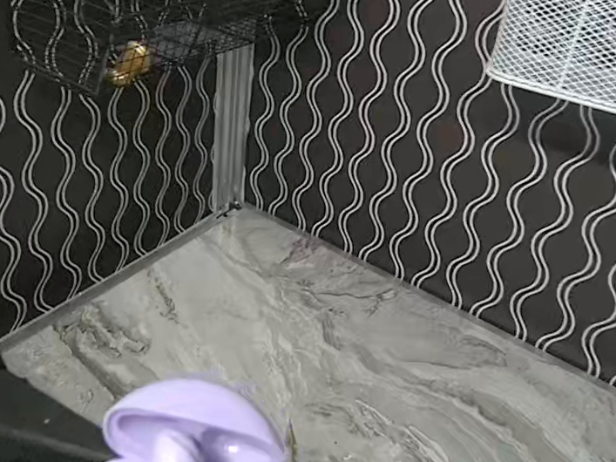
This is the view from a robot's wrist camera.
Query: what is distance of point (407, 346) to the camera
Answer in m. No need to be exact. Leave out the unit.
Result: 0.70
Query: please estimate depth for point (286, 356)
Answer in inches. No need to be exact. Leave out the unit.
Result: 26
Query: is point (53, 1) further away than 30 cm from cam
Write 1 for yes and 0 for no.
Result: 1
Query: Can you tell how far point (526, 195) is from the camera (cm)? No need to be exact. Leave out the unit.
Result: 71
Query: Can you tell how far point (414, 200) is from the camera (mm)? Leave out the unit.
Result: 793
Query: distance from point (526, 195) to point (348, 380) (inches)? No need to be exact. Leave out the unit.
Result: 11
